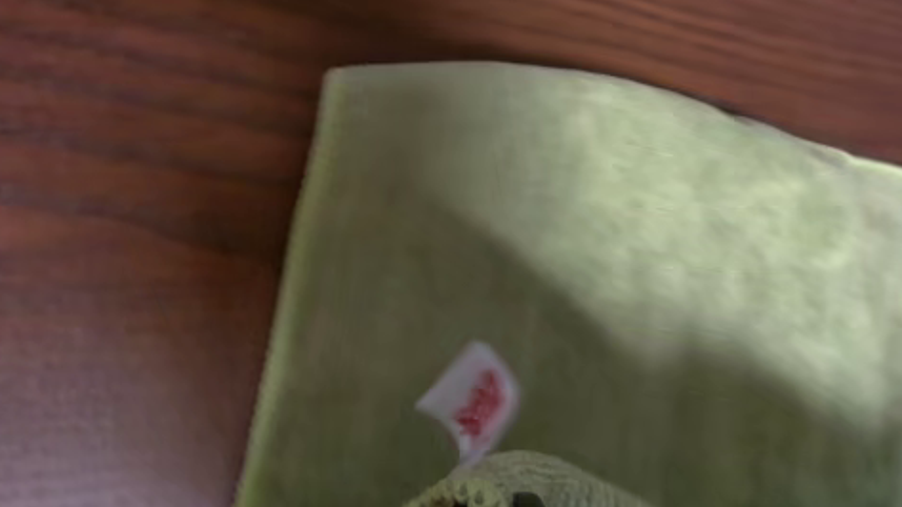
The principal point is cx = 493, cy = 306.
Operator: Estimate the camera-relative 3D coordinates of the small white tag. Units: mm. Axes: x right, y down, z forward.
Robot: [-6, 27, 180]
